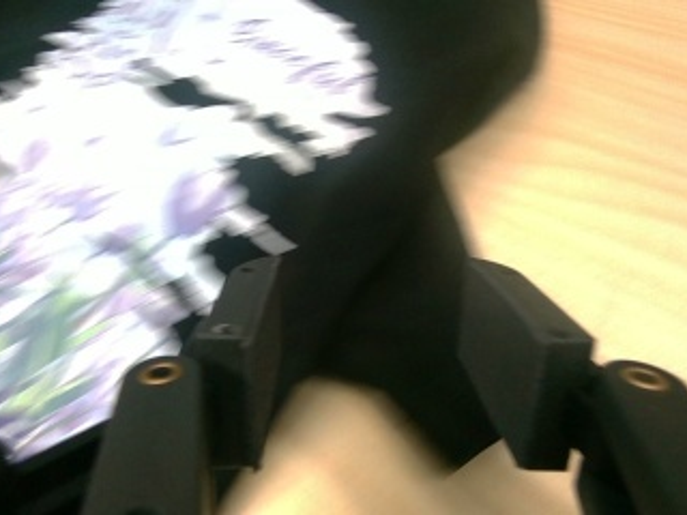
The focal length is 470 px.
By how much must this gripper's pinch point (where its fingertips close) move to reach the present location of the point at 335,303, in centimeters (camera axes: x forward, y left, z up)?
(3.7, 0.7, -0.8)

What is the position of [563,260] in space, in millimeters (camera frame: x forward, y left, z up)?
(154, -71, -1)

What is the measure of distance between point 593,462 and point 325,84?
0.566 ft

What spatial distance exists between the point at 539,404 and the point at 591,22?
0.615ft

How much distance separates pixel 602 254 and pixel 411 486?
0.094 metres

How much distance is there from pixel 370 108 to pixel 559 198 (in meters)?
0.079

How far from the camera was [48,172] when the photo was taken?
0.203m

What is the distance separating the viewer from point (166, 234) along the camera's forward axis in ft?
0.581

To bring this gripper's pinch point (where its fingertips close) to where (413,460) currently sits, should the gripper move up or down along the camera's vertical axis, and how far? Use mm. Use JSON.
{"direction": "down", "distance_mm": 52}

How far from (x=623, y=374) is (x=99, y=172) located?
0.663 ft

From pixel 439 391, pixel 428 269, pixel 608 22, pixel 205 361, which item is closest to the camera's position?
pixel 205 361

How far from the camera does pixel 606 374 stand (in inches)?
2.69

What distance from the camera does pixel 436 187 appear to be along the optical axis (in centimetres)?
17.0

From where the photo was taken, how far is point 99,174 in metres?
0.197

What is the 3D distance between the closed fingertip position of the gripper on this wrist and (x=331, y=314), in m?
0.038

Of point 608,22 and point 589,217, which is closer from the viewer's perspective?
point 589,217

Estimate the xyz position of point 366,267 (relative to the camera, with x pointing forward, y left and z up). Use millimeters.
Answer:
(158, -7, -3)

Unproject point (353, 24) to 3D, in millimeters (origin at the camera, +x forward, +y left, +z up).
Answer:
(213, -4, 106)

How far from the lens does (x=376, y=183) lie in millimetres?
170

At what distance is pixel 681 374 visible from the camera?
13.4cm

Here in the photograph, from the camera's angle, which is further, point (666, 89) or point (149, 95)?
point (149, 95)

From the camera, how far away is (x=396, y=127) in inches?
7.14

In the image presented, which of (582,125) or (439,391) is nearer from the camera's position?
(439,391)

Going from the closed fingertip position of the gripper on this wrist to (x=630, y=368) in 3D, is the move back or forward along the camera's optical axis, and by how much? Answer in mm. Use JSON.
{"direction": "back", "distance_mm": 43}

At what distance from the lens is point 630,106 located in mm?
176

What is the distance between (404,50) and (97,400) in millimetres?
180

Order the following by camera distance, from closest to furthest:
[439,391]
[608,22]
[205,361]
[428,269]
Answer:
[205,361], [439,391], [428,269], [608,22]
